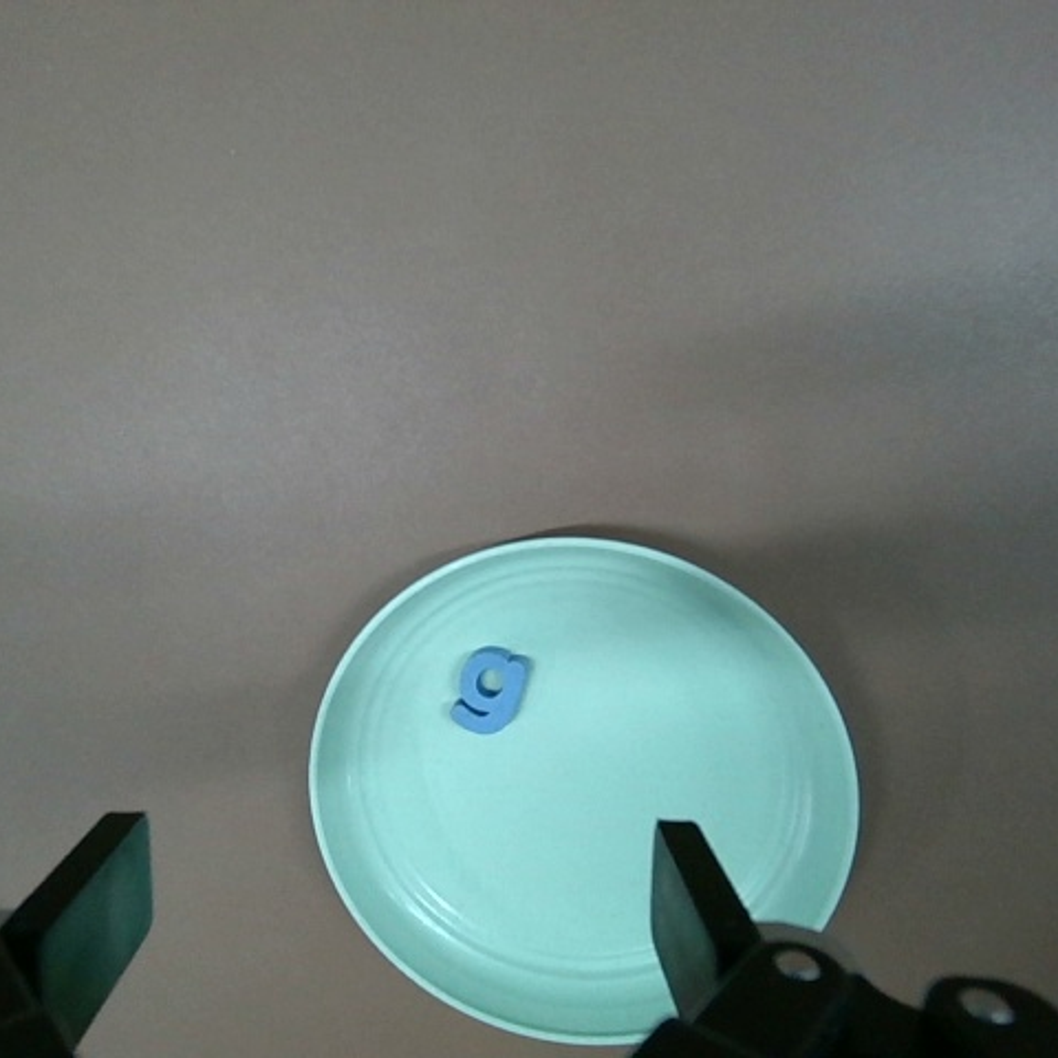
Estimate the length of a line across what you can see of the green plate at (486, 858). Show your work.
Real size ≈ 19.9 cm
Opposite edges: (355, 916), (797, 645)
Apparent size = √((797 − 355)² + (916 − 645)²) = 518 px
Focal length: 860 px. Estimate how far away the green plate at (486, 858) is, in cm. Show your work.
Depth = focal length × real size / apparent size = 860 × 19.9 / 518 = 33.0 cm
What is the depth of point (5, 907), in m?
0.396
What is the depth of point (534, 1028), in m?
0.334
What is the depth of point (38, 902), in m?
0.117
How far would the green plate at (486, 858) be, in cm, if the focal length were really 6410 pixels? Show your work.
Depth = focal length × real size / apparent size = 6410 × 19.9 / 518 = 246.3 cm
